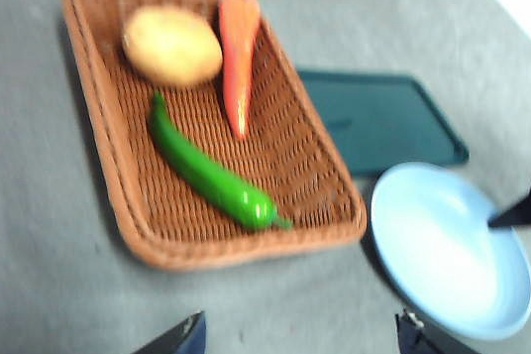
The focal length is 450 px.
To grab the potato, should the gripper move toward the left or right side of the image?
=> left
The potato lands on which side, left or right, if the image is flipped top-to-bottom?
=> left
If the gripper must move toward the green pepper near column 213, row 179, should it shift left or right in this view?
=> left
